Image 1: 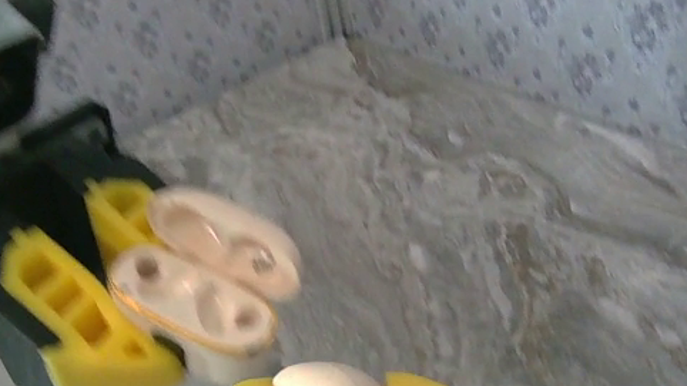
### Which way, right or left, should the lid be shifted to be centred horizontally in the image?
right

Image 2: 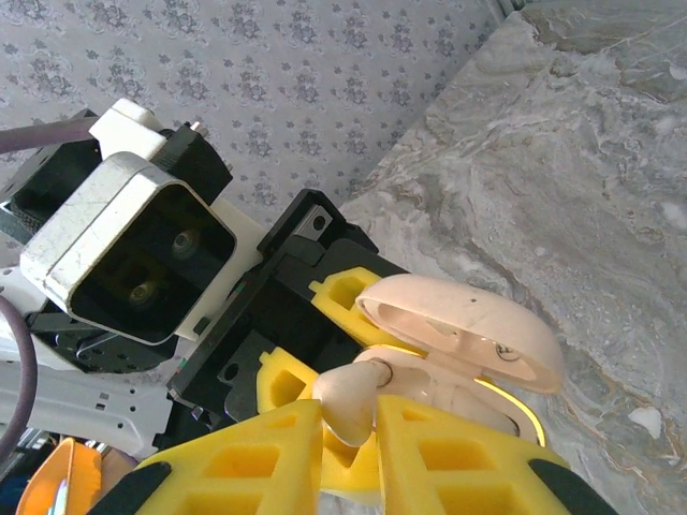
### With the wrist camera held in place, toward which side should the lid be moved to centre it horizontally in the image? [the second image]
left

